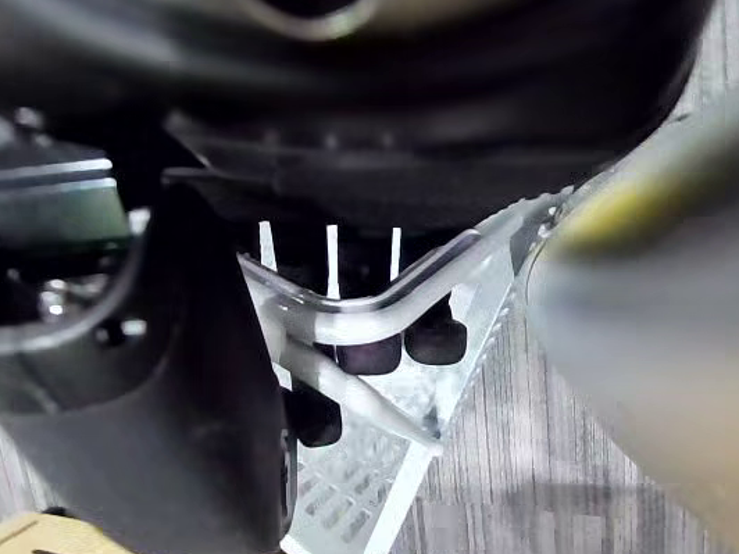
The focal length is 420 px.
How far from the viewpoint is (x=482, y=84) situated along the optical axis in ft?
0.153

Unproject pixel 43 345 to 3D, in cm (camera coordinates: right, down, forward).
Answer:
(-2.9, 0.6, 3.8)

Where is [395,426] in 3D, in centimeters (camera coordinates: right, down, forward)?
(0.6, 3.7, 10.1)

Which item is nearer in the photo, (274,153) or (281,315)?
(274,153)

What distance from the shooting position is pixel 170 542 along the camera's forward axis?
58mm

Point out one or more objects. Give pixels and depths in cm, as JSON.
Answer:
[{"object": "thin basket handle", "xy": [377, 311], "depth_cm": 8.6}]

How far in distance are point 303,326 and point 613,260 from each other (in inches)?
2.39

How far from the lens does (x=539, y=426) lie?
0.623 m

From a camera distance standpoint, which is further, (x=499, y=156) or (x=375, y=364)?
(x=375, y=364)

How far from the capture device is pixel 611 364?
10.8cm

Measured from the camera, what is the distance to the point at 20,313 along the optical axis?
4.5 cm

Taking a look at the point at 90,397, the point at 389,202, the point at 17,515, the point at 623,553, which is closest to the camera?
the point at 90,397

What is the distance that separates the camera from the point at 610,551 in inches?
23.75

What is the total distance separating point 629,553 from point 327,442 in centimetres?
73.5

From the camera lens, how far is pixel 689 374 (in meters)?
0.085

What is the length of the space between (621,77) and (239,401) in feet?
0.199

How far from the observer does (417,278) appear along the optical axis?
0.093m
